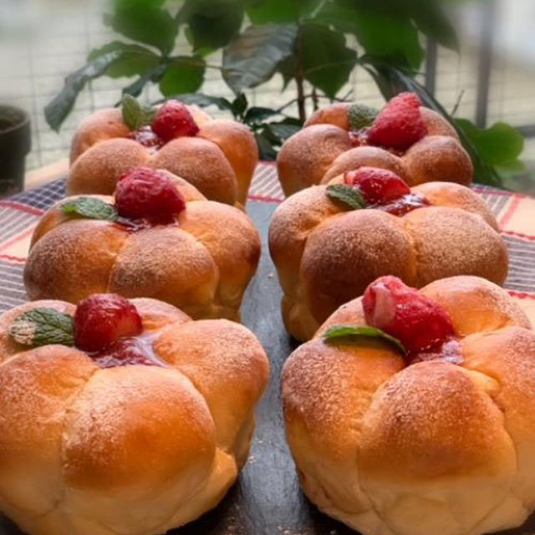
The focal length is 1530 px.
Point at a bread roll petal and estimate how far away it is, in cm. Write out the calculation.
Location: (219, 371)
Opposite edges: (192, 323), (247, 443)
Size in the image = sqrt((247 - 192)^2 + (443 - 323)^2) = 132 px
True size ≈ 4.7 cm
Distance from the camera = focal length * true size / size in the image = 1530 * 4.7 / 132 = 54.5 cm
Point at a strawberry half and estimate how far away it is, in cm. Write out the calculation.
Location: (398, 124)
Opposite edges: (377, 145), (420, 102)
Size in the image = sqrt((420 - 377)^2 + (145 - 102)^2) = 61 px
True size ≈ 2.9 cm
Distance from the camera = focal length * true size / size in the image = 1530 * 2.9 / 61 = 72.7 cm
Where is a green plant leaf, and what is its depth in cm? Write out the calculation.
Location: (408, 84)
Opposite edges: (364, 57), (501, 180)
Size in the image = sqrt((501 - 364)^2 + (180 - 57)^2) = 184 px
True size ≈ 10.7 cm
Distance from the camera = focal length * true size / size in the image = 1530 * 10.7 / 184 = 89.0 cm
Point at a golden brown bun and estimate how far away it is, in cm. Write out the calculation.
Location: (376, 247)
Opposite edges: (276, 264), (496, 227)
Size in the image = sqrt((496 - 276)^2 + (264 - 227)^2) = 223 px
True size ≈ 9.2 cm
Distance from the camera = focal length * true size / size in the image = 1530 * 9.2 / 223 = 63.1 cm
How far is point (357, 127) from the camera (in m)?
0.746
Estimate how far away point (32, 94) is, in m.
1.057
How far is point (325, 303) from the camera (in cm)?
62.5
